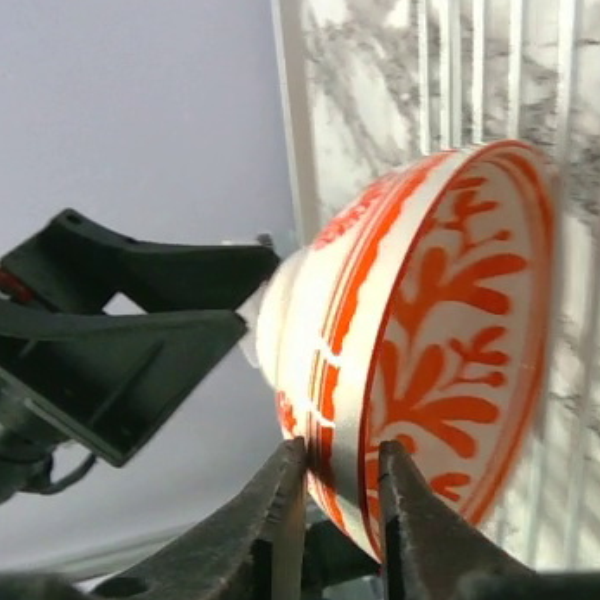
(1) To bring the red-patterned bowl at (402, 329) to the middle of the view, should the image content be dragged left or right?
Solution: left
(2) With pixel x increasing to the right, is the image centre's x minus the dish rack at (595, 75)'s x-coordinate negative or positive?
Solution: negative
